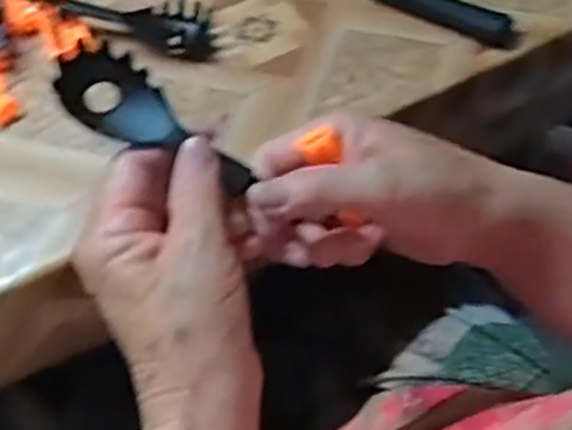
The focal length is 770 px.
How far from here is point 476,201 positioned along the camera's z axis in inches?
13.51

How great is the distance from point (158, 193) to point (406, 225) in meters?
0.111

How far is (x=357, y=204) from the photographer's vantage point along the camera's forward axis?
33.4 centimetres

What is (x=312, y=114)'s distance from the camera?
0.466m

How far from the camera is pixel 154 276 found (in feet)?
0.973

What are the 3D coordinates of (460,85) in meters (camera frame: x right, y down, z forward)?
(0.107, -0.079, 0.475)

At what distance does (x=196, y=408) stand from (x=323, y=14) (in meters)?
0.313

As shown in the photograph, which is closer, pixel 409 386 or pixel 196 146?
pixel 196 146

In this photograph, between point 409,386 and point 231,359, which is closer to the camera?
point 231,359

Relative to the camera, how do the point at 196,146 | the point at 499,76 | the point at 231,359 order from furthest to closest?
the point at 499,76 → the point at 196,146 → the point at 231,359

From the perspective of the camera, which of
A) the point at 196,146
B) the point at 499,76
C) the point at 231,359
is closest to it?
the point at 231,359

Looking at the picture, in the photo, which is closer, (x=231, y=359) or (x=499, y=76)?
(x=231, y=359)

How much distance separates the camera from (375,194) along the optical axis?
13.12 inches

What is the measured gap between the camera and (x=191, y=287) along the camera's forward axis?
0.964ft

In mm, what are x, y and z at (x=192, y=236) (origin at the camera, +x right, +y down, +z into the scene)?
(-37, 8, 303)

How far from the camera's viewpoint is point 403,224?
1.130ft

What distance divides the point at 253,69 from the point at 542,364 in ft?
0.912

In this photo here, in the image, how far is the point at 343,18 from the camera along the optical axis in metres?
0.512

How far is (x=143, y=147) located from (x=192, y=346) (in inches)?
3.84

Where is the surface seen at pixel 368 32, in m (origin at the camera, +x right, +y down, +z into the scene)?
(0.054, -0.120, 0.506)

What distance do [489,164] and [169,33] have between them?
240 millimetres

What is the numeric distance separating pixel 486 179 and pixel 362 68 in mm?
161

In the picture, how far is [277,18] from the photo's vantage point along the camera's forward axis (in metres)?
0.516
